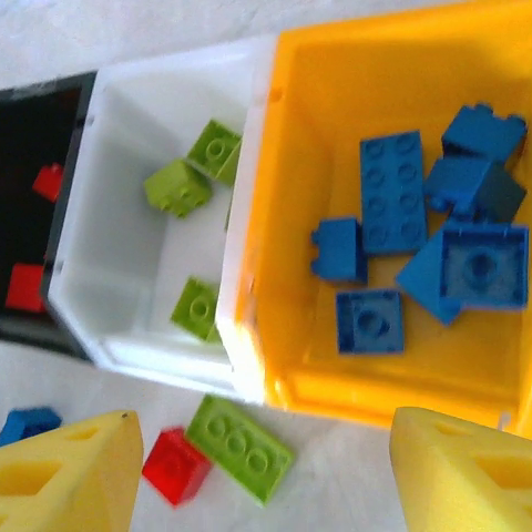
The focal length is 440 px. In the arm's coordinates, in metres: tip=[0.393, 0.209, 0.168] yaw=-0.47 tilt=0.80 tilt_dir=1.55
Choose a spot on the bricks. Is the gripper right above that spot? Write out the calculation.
Bricks: pixel (392, 205)
Where the gripper would land: (369, 403)
Offset right in the picture ≈ 0.015 m
Offset up in the picture ≈ 0.098 m
Picture right, in the arm's axes = (cos(yaw), sin(yaw)) = (cos(-0.47), sin(-0.47)) = (0.892, -0.453)
Picture up, in the arm's axes = (-sin(yaw), cos(yaw)) = (0.453, 0.892)
Move = offset right × picture right + offset up × picture up = 0.015 × (0.892, -0.453) + 0.098 × (0.453, 0.892) = (0.058, 0.081) m
Target = tip + move = (0.393, 0.209) + (0.058, 0.081) = (0.451, 0.290) m
Distance to move = √(0.058² + 0.081²) = 0.100 m
Lined up (within 0.02 m)? 0.100 ≥ 0.02, so no
